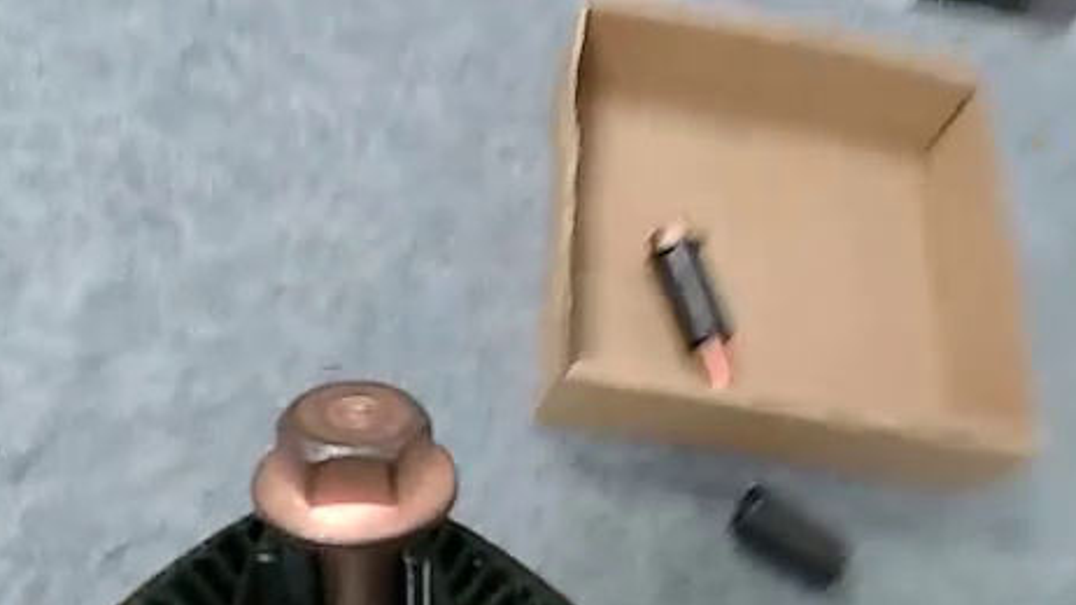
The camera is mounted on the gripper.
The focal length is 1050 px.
How broad is the cardboard box at (767, 426)?
[A] 0.28 metres [B] 0.15 metres [C] 0.53 metres
=> [B]
What's the z-distance of the cardboard box at (767, 426) from the camera?
[A] 0.32 metres [B] 0.18 metres
=> [A]
How far is the lone sleeve at (788, 536) away from the cardboard box at (767, 426)?
[A] 0.06 metres [B] 0.03 metres [C] 0.11 metres [D] 0.20 metres
=> [B]
